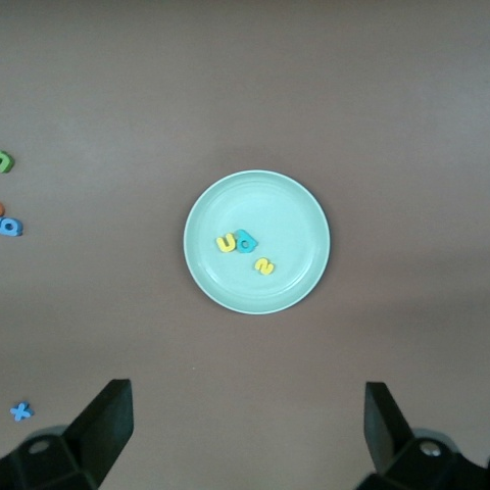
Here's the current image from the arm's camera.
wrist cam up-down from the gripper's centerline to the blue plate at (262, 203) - 2.9 inches up.
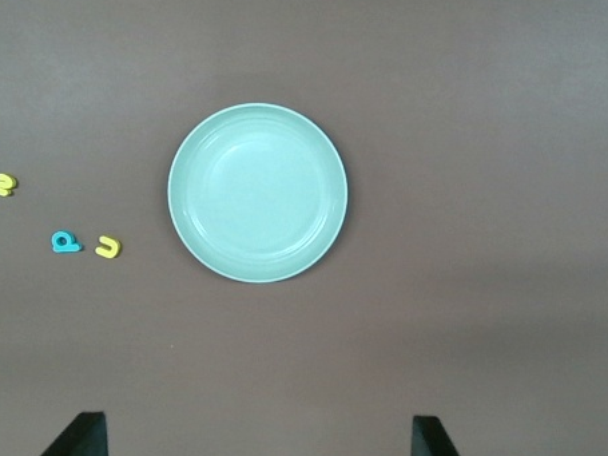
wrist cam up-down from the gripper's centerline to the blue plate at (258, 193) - 2.4 inches up.
